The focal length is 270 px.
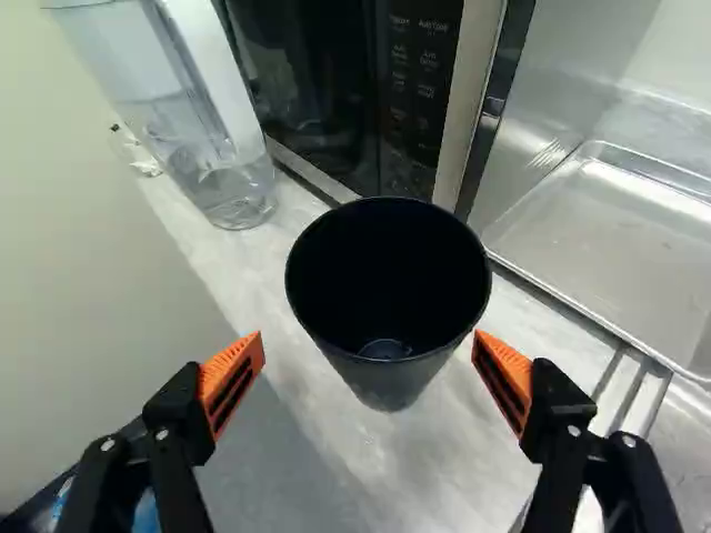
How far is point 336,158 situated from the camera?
0.928 ft

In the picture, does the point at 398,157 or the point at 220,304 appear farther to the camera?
the point at 220,304

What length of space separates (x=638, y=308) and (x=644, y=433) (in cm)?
11.4

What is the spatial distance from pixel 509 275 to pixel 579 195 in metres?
0.183

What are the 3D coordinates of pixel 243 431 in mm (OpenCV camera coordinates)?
(-108, 135, 232)

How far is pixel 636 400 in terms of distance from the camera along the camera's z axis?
208mm

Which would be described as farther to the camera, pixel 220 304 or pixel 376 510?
pixel 220 304

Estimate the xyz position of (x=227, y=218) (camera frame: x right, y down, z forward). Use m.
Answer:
(-0.185, -0.081, 0.349)

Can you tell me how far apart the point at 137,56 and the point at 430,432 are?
379 mm

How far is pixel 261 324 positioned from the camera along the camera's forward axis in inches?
11.25

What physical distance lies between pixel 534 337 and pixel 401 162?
20.1 centimetres

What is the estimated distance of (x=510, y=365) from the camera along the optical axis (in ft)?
0.440

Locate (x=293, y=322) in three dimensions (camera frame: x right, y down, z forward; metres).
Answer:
(-0.077, 0.046, 0.281)

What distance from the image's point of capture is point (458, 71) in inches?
5.69

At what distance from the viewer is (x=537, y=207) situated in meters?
0.340

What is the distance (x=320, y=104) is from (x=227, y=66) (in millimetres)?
84

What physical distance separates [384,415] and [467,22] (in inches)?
10.39

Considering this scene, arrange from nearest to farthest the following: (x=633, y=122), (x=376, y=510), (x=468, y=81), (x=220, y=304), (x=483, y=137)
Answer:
(x=468, y=81) < (x=483, y=137) < (x=376, y=510) < (x=220, y=304) < (x=633, y=122)

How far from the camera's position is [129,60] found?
199 millimetres

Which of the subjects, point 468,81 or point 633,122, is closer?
point 468,81

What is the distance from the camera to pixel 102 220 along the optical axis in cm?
50.4

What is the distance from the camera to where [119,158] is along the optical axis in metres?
0.490

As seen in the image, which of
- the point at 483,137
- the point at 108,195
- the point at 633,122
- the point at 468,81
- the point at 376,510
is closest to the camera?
the point at 468,81
